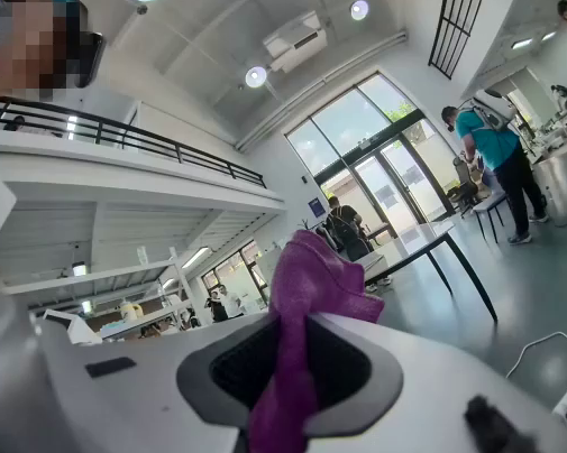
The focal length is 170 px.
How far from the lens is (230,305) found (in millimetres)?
4011

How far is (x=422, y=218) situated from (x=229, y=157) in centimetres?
534.3

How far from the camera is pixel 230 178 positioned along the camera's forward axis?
3.16 meters

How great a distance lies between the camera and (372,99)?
12.839ft

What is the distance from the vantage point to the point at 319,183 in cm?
468.4

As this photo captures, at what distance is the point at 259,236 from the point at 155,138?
3.65 meters

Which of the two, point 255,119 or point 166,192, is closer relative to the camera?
point 166,192

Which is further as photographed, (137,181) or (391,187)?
(391,187)

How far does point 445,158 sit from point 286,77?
16.511ft

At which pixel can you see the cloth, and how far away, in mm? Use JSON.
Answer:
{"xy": [301, 313], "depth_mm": 99}

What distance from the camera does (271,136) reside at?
5.07 metres

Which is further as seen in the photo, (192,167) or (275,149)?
(275,149)

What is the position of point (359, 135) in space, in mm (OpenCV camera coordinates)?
(2091, -2559, 4132)

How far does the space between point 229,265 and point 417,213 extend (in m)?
6.05

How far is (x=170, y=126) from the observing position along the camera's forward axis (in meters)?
3.13

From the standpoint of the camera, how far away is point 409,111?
11.319ft

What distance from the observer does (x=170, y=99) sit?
3.16m

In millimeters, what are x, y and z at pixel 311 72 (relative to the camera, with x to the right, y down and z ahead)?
(782, -4661, 4051)
